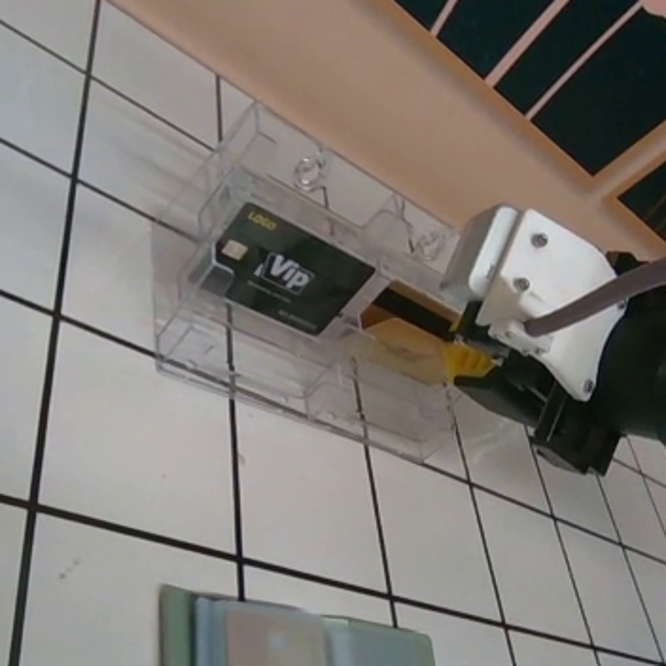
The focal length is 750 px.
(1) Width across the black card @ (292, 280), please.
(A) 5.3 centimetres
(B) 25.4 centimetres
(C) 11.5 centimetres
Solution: A
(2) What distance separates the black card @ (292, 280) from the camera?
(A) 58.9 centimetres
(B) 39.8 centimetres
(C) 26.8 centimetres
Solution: B
